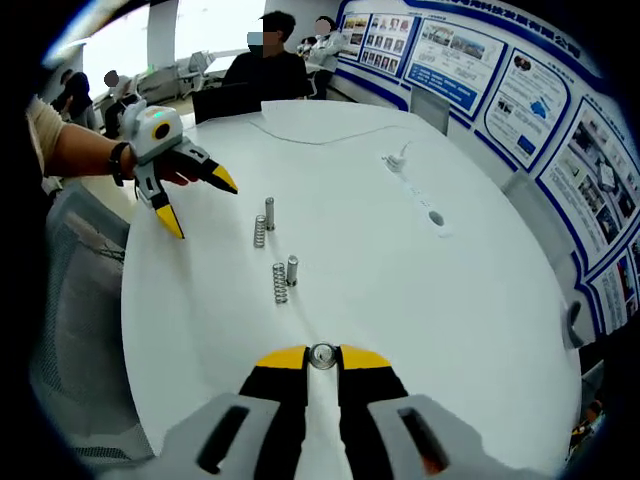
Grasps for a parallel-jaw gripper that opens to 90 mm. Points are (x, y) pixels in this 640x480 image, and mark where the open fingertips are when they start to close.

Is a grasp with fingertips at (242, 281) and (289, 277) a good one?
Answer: No

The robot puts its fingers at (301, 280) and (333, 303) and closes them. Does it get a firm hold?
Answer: No

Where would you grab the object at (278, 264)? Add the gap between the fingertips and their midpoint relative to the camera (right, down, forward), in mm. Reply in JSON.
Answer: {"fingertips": [[280, 260], [288, 288]], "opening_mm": 37, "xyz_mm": [-46, 32, 243]}

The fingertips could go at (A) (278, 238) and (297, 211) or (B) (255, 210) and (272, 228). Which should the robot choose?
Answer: B

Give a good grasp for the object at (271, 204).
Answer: [[258, 213], [281, 218]]

